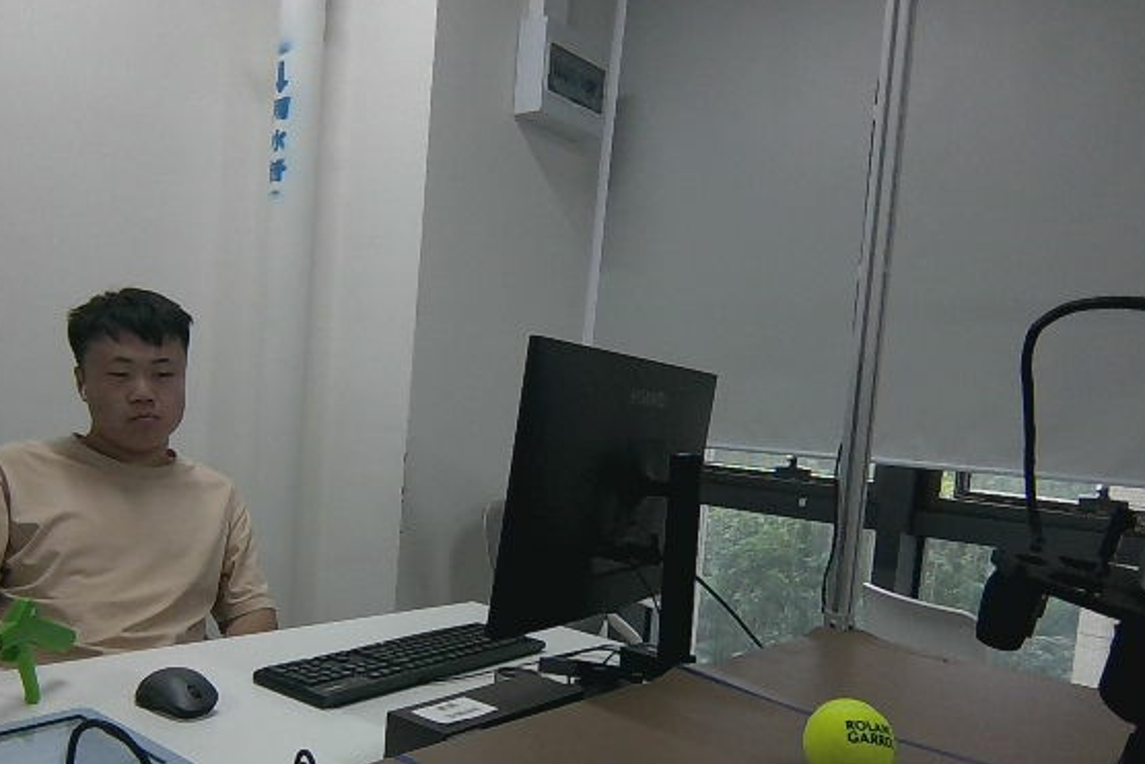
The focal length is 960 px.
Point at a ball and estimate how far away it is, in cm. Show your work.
Pixel: (847, 734)
Endpoints: (804, 744), (894, 744)
Size in pixels = 894 - 804 = 90 px
Real size ≈ 6.6 cm
Depth = focal length · real size / size in pixels = 960 · 6.6 / 90 = 70.4 cm
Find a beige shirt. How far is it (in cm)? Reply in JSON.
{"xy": [124, 552], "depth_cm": 159.4}
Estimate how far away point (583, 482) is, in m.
1.066
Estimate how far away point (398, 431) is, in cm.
237.9
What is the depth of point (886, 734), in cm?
72.8
